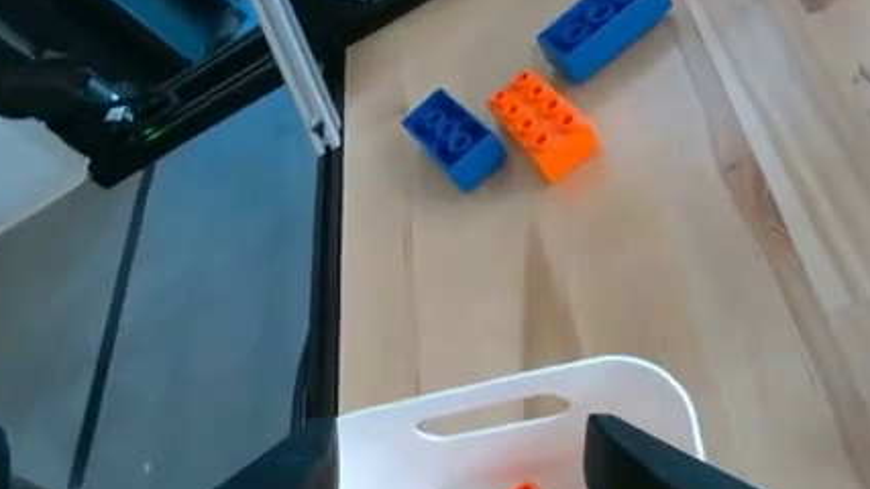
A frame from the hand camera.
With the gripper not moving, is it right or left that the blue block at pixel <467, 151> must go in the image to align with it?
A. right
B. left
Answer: B.
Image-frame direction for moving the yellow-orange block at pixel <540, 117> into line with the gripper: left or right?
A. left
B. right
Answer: A.
